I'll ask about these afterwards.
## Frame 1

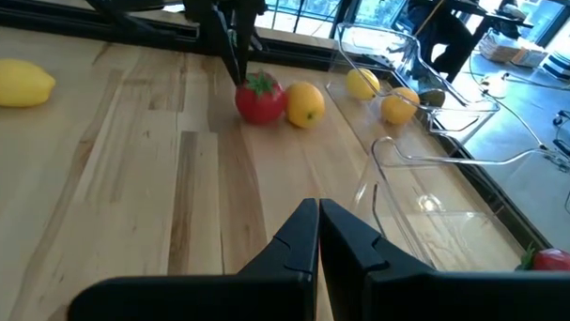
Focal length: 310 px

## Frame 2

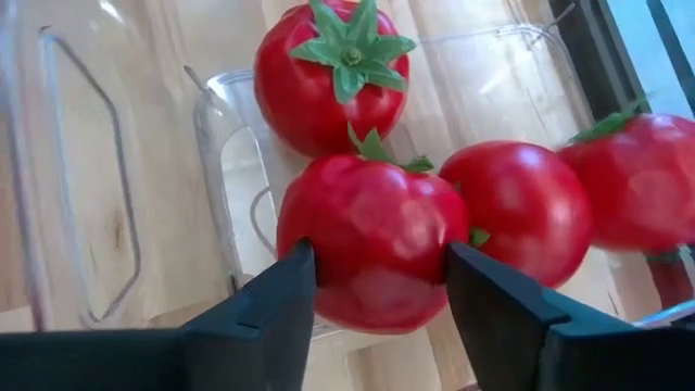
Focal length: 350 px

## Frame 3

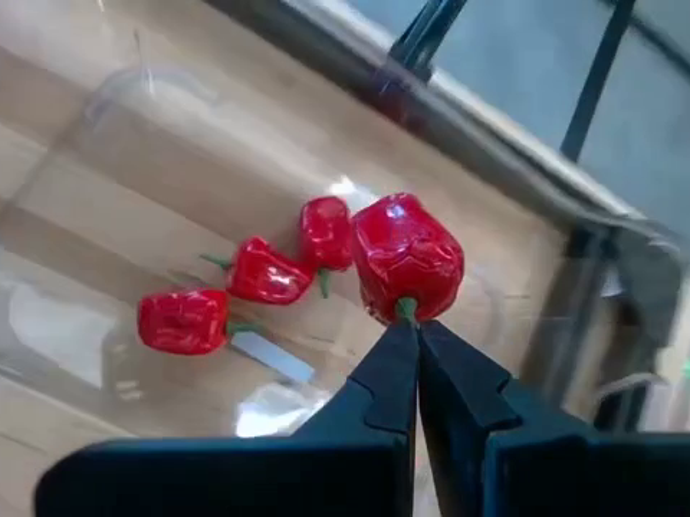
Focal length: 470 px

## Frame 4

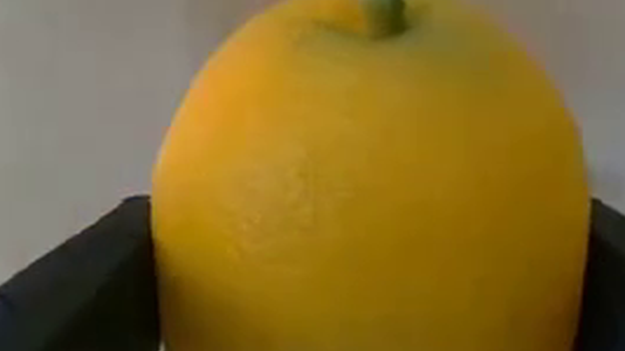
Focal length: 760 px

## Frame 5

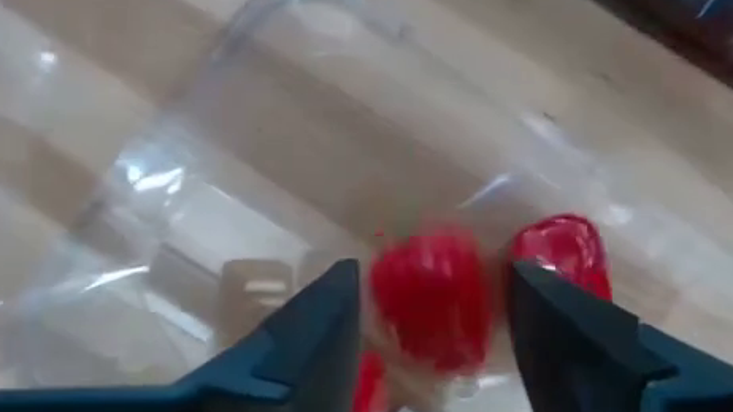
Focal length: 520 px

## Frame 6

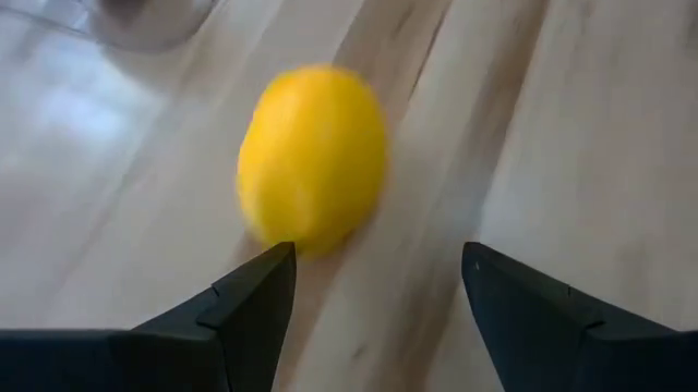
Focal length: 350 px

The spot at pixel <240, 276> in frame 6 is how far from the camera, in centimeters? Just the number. 7.9
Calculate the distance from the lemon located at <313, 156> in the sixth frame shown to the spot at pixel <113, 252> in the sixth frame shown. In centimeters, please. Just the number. 10.8
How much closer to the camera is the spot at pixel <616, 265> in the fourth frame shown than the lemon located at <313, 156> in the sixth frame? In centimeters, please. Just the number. 2.1
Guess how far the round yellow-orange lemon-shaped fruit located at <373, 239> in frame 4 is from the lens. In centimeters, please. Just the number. 7.7
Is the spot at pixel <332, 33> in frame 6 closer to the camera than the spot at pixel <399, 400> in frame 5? No
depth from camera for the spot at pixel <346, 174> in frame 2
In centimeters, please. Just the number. 10.3
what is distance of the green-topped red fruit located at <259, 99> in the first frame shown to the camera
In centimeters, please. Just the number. 37.3
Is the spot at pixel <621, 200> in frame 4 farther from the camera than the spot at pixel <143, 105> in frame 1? No
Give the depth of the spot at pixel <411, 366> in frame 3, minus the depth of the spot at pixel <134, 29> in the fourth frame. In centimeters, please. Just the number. -6.1
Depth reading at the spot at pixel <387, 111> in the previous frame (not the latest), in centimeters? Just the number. 15.4
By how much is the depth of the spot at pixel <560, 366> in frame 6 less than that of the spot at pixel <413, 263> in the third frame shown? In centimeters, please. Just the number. 5.8
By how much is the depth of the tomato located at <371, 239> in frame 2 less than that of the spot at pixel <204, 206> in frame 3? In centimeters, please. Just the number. 12.9
